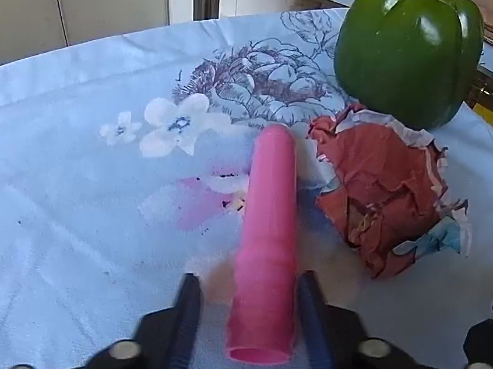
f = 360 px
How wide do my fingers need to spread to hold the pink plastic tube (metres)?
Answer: approx. 0.021 m
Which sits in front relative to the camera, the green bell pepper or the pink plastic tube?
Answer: the pink plastic tube
